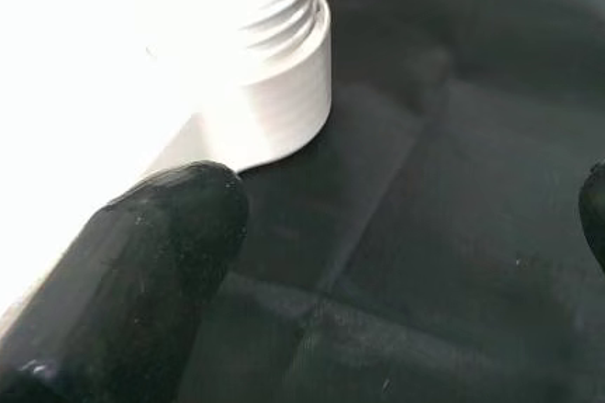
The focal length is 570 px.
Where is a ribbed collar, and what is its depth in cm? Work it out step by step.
Location: (256, 69)
Edge pixels: (178, 73), (330, 30)
Span in pixels = sqrt((330 - 178)^2 + (73 - 30)^2) = 158 px
Actual span ≈ 4.5 cm
Distance = focal length * actual span / span in pixels = 570 * 4.5 / 158 = 16.2 cm
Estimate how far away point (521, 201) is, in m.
0.16
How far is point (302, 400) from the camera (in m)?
0.12
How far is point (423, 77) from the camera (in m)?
0.20
